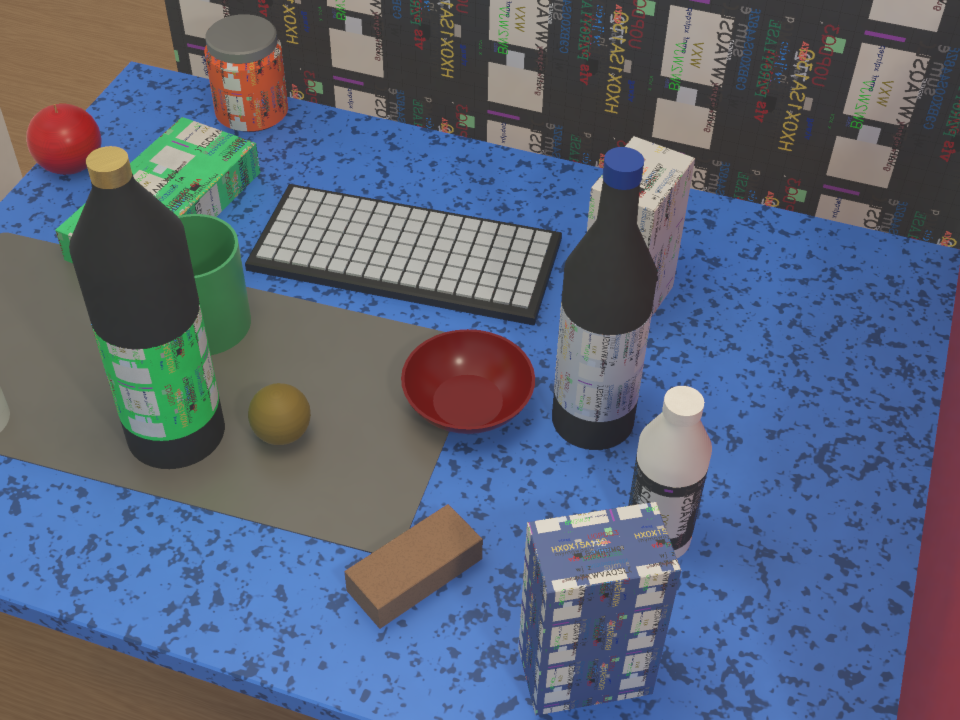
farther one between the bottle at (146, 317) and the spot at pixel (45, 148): The spot at pixel (45, 148)
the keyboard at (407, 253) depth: 51 inches
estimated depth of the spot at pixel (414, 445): 45 inches
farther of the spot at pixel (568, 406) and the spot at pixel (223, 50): The spot at pixel (223, 50)
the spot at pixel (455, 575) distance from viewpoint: 42 inches
